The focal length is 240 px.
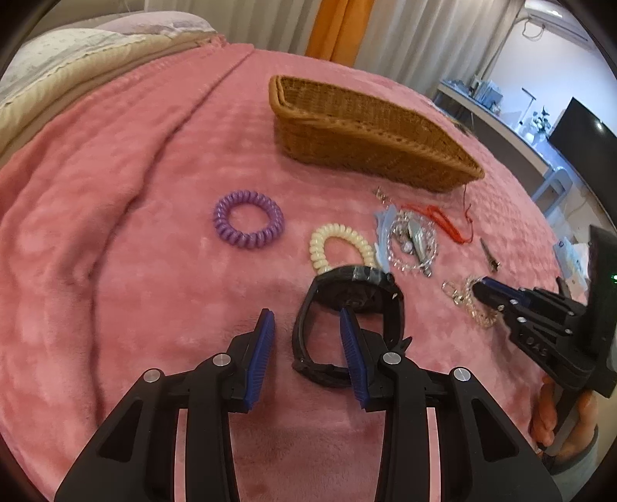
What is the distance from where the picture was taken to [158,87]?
0.949ft

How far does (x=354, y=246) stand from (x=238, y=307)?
9.7cm

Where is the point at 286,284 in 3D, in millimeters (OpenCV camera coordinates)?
(-13, 17, 144)

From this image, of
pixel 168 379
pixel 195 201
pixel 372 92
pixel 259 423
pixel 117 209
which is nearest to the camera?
pixel 168 379

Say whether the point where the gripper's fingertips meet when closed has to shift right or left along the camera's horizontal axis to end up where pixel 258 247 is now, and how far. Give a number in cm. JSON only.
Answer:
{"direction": "left", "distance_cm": 3.2}

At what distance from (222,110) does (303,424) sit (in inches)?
14.33

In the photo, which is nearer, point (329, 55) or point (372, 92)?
point (372, 92)

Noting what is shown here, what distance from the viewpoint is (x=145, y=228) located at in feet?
0.453

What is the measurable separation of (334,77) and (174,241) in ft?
2.674

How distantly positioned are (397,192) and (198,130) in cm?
24.1

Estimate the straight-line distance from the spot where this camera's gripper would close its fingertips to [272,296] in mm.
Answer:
24

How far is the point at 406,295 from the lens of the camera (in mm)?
162

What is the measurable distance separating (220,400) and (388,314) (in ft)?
0.348

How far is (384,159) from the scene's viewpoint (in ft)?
0.749

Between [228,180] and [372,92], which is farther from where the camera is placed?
[372,92]

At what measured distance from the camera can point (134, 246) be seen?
127 mm

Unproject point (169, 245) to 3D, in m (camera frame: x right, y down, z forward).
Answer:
(-0.091, -0.007, 0.137)

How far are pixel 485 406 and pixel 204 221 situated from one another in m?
0.181

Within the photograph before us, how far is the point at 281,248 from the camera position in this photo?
15.9 centimetres

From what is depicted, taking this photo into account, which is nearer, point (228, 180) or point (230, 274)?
point (230, 274)

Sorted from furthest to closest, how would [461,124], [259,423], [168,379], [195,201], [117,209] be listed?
[461,124] > [195,201] > [117,209] > [259,423] > [168,379]

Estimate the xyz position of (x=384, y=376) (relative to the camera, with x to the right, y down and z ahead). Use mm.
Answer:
(25, 39, 68)

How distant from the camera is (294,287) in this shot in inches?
5.68

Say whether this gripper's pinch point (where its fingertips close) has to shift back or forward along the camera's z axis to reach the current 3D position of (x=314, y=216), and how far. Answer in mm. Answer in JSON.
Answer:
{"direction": "forward", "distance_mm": 57}

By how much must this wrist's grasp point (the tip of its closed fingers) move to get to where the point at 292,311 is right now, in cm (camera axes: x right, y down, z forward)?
(-0.9, -0.3, 0.4)

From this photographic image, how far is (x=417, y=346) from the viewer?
0.139 metres

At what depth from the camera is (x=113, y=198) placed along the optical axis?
0.124 meters
